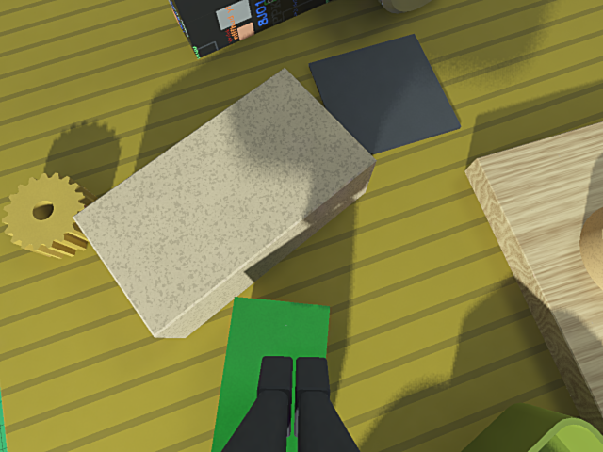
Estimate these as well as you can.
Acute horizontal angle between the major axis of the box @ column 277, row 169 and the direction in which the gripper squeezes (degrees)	41
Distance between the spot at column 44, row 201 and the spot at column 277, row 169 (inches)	4.7
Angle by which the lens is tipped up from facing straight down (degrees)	17
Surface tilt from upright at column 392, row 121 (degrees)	90
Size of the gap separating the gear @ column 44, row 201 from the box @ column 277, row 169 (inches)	0.4
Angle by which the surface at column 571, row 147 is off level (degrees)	0
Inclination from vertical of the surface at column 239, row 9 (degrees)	0
